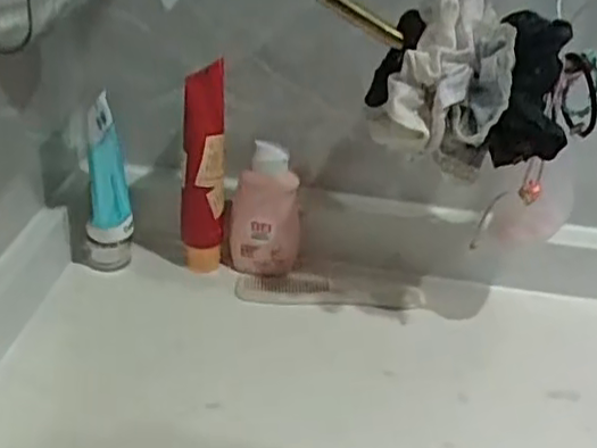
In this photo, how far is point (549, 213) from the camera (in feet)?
1.66

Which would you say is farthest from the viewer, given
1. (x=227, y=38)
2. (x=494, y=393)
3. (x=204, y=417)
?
(x=227, y=38)

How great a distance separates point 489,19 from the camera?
466 millimetres

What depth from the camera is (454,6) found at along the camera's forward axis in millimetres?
446

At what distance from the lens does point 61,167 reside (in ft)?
2.00

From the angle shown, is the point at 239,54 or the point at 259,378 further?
the point at 239,54

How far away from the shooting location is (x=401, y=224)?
0.61 m

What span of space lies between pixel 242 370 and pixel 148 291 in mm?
110

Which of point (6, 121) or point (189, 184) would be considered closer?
point (6, 121)

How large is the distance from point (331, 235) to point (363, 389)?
5.81 inches

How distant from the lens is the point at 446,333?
565 millimetres

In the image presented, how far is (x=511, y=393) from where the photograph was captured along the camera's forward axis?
51.7cm

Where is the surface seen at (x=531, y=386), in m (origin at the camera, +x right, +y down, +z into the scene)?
(0.167, 0.116, 0.524)

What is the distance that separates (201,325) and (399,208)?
19.5 cm

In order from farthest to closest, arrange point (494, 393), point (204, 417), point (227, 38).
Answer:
1. point (227, 38)
2. point (494, 393)
3. point (204, 417)

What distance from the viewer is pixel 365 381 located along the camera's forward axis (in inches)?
20.02

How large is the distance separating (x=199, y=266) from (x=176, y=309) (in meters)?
0.06

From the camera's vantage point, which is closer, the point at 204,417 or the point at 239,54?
the point at 204,417

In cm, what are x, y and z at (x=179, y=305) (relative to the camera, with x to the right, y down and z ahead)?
(-9.1, 6.2, 55.7)

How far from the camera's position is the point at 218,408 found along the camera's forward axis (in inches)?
18.60

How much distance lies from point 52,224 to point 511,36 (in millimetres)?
352

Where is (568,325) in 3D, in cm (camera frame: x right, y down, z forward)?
(21.8, 8.2, 59.3)

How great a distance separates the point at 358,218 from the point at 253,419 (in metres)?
0.21
